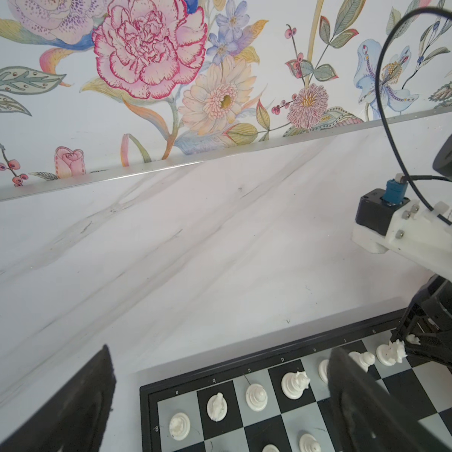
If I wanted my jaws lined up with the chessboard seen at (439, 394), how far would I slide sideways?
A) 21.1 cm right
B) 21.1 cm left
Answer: A)
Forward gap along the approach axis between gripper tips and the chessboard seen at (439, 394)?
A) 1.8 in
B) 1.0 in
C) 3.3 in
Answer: C)
